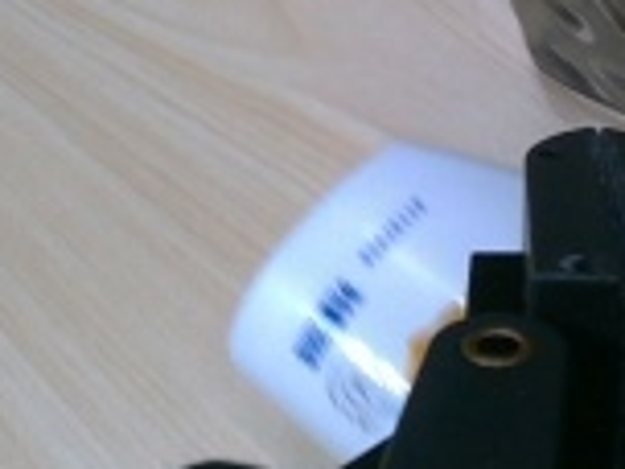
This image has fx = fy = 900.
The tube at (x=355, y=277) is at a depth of 14.3 cm.
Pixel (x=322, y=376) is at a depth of 14.0 cm.
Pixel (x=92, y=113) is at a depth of 23.5 cm.
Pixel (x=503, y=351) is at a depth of 7.2 cm.
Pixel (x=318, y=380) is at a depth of 14.0 cm.
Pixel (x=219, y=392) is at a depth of 18.6 cm.
